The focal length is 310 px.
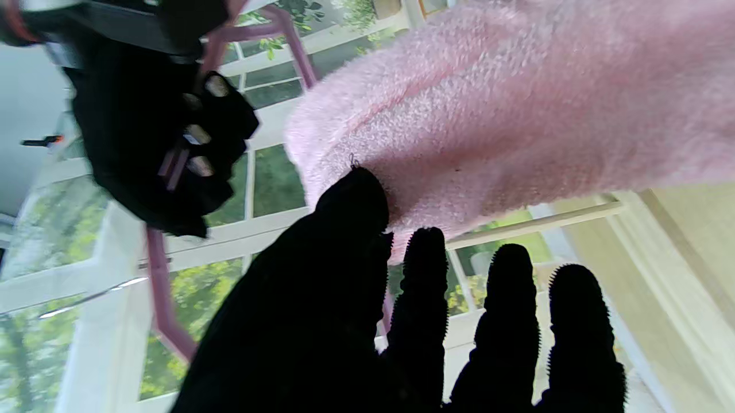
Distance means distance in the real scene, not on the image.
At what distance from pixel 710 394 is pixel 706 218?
18.6 centimetres

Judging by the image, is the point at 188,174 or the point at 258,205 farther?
the point at 258,205

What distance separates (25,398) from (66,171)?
0.53 meters

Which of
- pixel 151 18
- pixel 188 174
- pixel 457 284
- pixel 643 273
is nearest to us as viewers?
pixel 151 18

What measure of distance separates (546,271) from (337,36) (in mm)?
804

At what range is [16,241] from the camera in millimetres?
682

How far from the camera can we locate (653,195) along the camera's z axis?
307 mm

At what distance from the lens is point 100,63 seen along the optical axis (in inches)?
6.31

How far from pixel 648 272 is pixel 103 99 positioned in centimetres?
49.3

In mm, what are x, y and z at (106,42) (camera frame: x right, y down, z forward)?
(-138, -85, 158)

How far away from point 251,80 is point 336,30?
0.30 m

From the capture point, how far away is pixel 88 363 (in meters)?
0.54

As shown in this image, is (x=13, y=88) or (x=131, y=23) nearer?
(x=131, y=23)

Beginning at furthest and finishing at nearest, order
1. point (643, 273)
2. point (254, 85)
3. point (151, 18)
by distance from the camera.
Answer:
1. point (254, 85)
2. point (643, 273)
3. point (151, 18)

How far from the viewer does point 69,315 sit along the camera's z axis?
58.4 cm

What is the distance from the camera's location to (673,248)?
301 millimetres

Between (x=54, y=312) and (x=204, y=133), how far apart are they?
67.9 centimetres

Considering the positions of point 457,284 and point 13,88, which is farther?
point 13,88

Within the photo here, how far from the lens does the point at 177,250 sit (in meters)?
0.67

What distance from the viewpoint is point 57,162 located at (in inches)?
31.71

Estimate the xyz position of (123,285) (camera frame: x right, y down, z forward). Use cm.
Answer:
(-49.7, 15.3, 61.1)

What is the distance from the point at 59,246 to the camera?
2.186 feet

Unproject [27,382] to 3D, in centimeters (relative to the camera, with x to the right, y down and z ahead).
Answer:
(-60.3, 30.1, 52.9)
